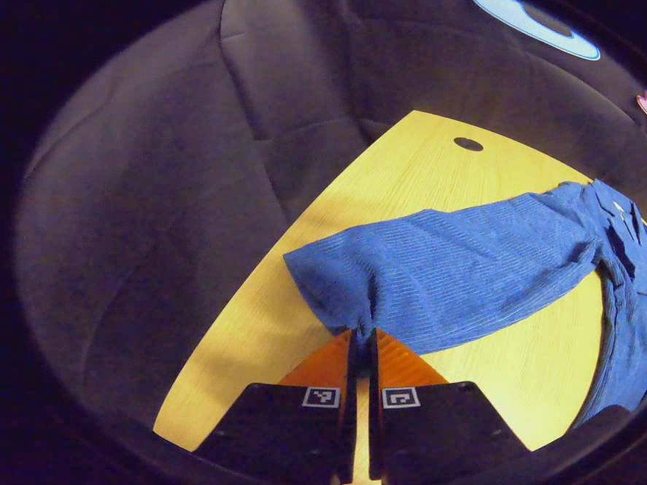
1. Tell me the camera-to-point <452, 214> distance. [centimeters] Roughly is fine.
21
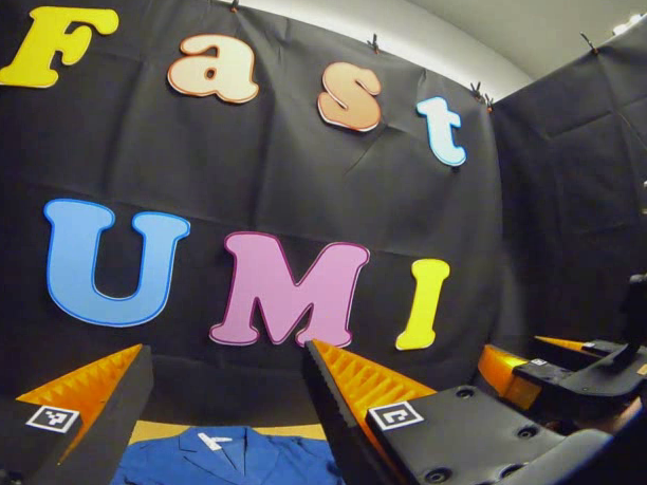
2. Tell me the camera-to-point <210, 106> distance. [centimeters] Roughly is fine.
70
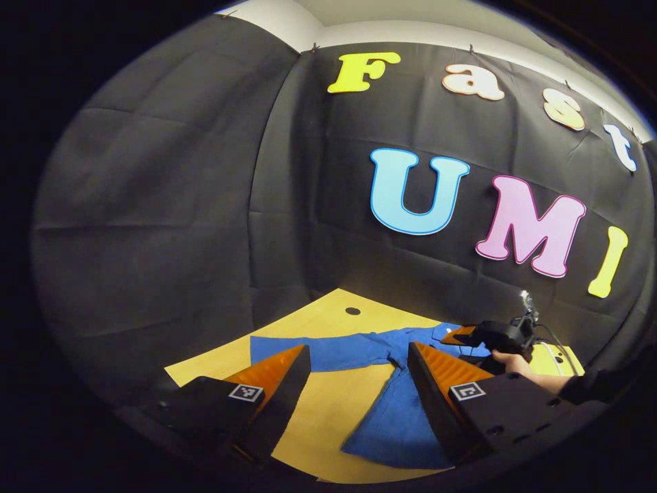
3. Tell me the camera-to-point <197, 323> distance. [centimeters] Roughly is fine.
71
